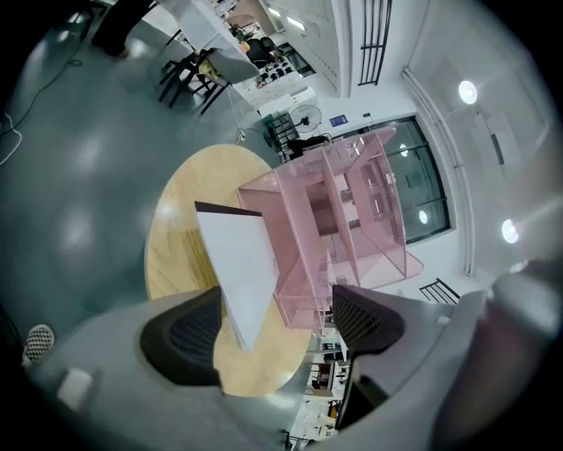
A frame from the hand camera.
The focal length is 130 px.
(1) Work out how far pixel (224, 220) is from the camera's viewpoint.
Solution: 108 mm
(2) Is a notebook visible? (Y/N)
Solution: Y
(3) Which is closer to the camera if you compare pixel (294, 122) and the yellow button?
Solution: no yellow button in view
